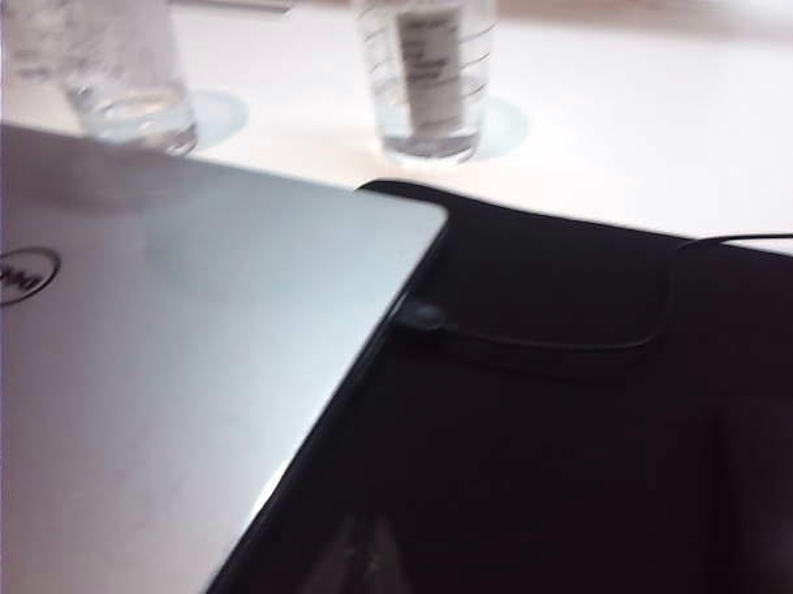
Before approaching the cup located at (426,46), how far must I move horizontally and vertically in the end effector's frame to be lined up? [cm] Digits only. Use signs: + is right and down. [0.5, -3.8]
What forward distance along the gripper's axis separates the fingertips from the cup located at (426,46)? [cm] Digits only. 26.6
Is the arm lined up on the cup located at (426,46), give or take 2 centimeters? no
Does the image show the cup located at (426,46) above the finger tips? yes
